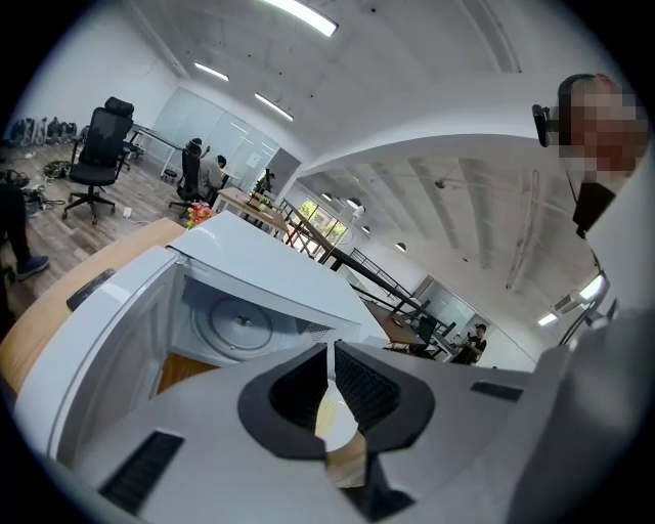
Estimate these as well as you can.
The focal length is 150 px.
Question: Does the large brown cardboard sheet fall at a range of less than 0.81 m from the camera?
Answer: Large brown cardboard sheet not found

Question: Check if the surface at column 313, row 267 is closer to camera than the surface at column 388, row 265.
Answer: Yes

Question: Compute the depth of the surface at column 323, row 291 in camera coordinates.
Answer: 0.333 m

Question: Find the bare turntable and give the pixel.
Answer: column 241, row 325

